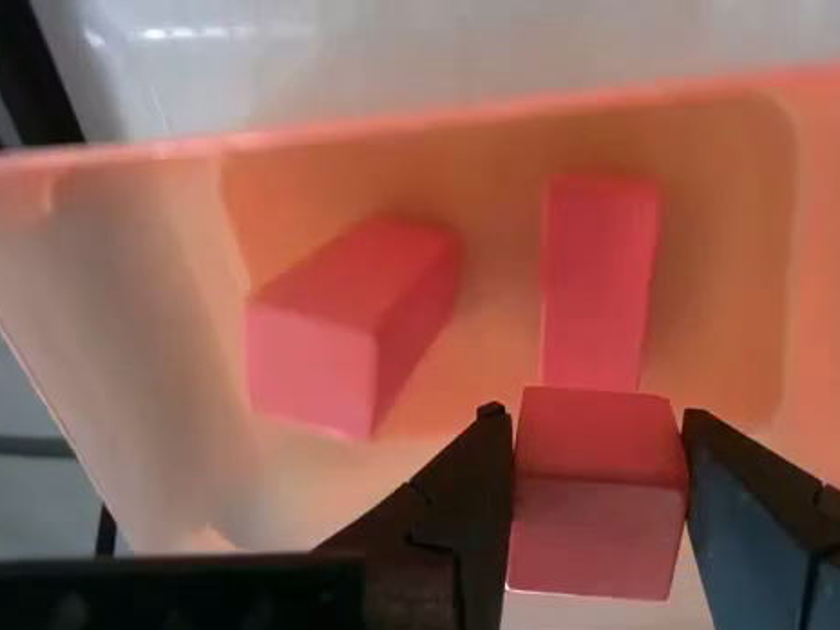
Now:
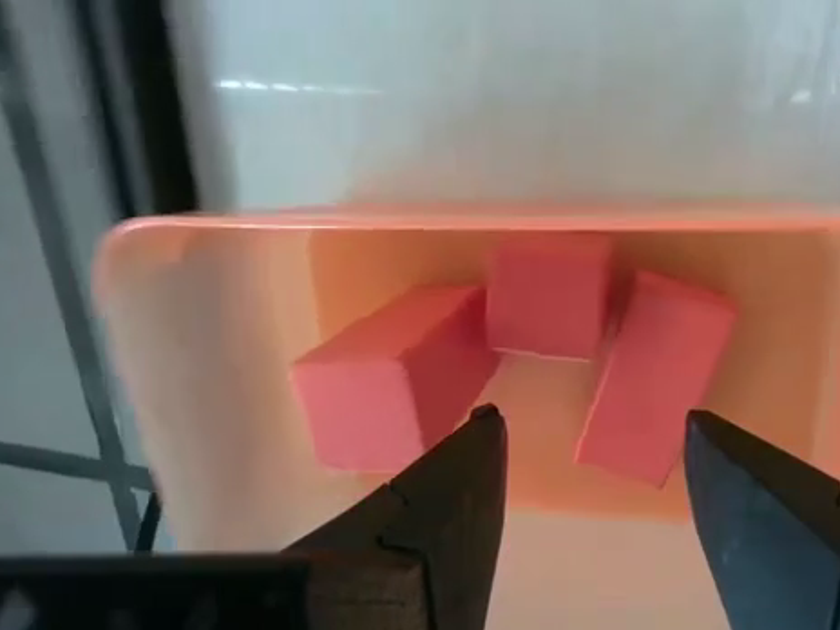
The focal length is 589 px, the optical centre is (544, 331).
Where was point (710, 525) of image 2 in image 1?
on the gripper
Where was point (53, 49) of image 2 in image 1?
out of view
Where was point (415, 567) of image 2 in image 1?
on the gripper
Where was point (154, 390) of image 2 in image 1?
[52, 356]
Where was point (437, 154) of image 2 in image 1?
[342, 60]
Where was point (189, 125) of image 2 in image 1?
[51, 50]
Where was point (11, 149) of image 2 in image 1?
out of view
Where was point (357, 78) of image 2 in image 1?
out of view
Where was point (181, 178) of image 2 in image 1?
[56, 115]
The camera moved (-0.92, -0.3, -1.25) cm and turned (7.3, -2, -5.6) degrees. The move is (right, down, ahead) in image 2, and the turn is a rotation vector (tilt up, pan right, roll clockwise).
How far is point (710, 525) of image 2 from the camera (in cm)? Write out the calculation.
Same point in image 1: it moves with the camera, so can't triangulate
Depth by eye ≈ 9.2 cm
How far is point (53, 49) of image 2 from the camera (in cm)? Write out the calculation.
Same point in image 1: out of view, so can't triangulate
Depth by eye ≈ 18.8 cm
